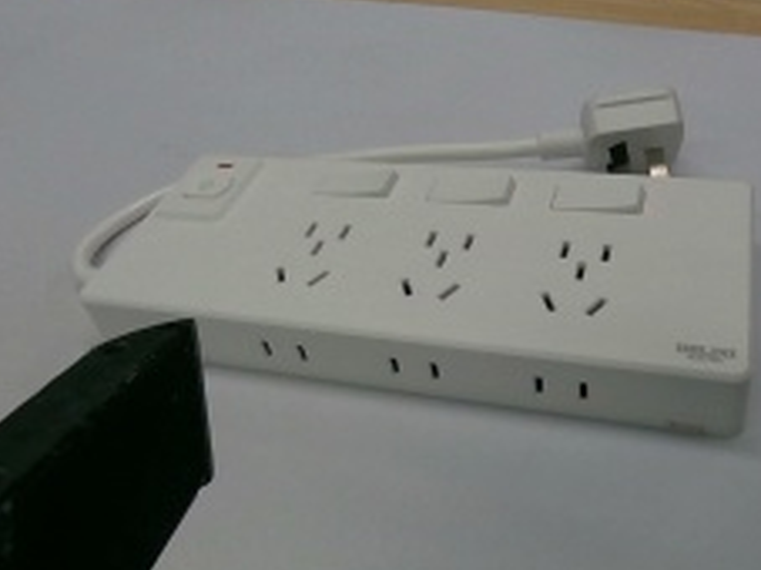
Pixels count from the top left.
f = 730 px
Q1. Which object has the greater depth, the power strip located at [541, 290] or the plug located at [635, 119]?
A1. plug

